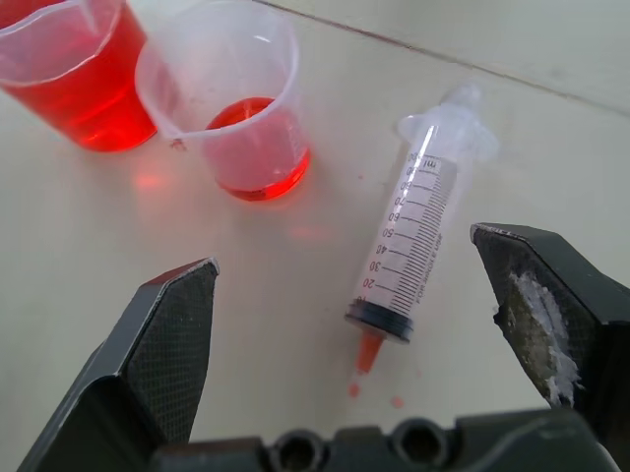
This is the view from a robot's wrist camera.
closer to camera (the surface at column 535, row 93 vs the surface at column 420, row 222)	surface at column 420, row 222
the surface at column 300, row 399/the surface at column 382, row 39 farther from lens	surface at column 382, row 39
the surface at column 420, row 222–the surface at column 344, row 78 distance (inches)	4
the surface at column 344, row 78 distance from viewpoint (inches)	10
